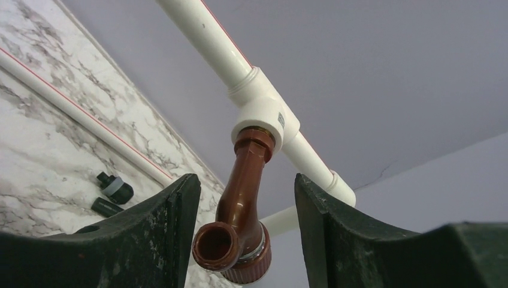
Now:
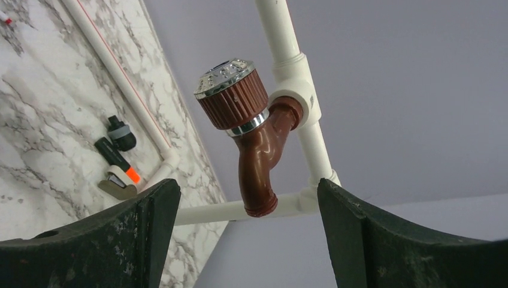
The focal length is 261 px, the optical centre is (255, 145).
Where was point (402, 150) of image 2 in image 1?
[408, 109]
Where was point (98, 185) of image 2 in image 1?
hidden
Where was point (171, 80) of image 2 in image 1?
[152, 112]
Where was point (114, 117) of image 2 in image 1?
[103, 173]
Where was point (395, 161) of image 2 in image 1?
[404, 123]
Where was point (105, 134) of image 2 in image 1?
[99, 194]
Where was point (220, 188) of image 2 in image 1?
hidden
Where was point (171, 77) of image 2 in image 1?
[151, 109]
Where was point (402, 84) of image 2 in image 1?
[387, 42]
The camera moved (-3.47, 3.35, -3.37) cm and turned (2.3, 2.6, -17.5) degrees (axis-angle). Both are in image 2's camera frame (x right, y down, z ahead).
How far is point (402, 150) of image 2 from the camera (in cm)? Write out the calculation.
In image 1: (408, 109)
Lens distortion: small
With the camera's turn undone = (408, 109) rotated by (-2.3, -2.6, 17.5) degrees = (395, 165)
Parallax in y = 165 − 150 = 15 px
Pixels from centre = 165 − 145 = 20 px
Depth = (focal length × move down − pixels from centre × move ahead) / parallax = (261 × 3.35 − 20 × (-3.37)) / 15 = (874.35 − (-67.4)) / 15 = 941.75 / 15 = 62.8 cm
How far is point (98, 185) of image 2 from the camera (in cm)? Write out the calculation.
In image 1: hidden, so can't triangulate
Estimated depth ≈ 44.0 cm
